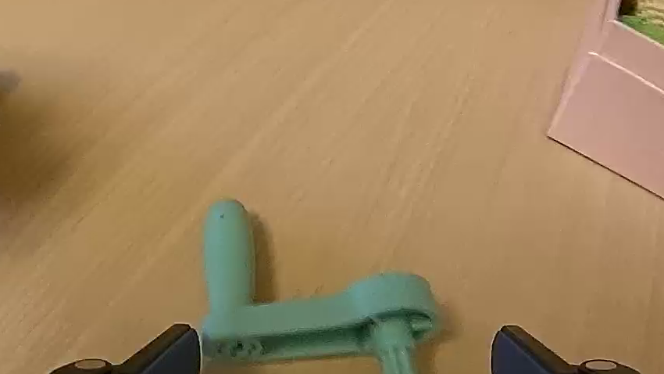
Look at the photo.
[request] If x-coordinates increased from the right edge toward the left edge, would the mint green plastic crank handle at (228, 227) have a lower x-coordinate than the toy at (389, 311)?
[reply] no
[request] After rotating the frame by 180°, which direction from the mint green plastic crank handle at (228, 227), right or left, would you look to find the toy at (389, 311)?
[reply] left
